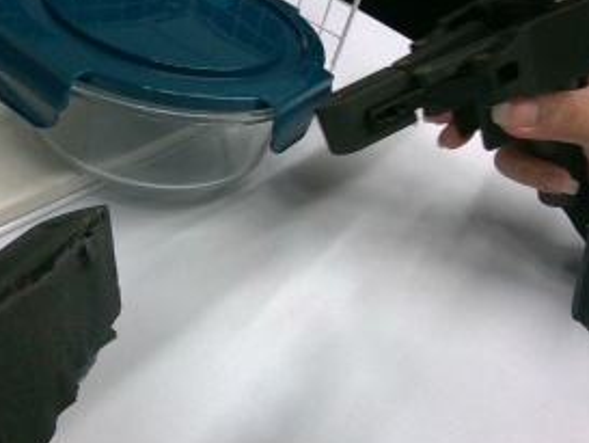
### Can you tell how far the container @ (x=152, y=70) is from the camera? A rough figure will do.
It's roughly 0.18 m from the lens.

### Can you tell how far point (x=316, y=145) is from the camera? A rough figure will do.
It's roughly 0.32 m from the lens.

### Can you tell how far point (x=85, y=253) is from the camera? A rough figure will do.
It's roughly 0.07 m from the lens.

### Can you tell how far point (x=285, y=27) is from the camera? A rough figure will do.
It's roughly 0.24 m from the lens.

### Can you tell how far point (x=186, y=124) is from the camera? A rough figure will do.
It's roughly 0.18 m from the lens.

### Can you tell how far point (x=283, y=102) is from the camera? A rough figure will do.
It's roughly 0.20 m from the lens.

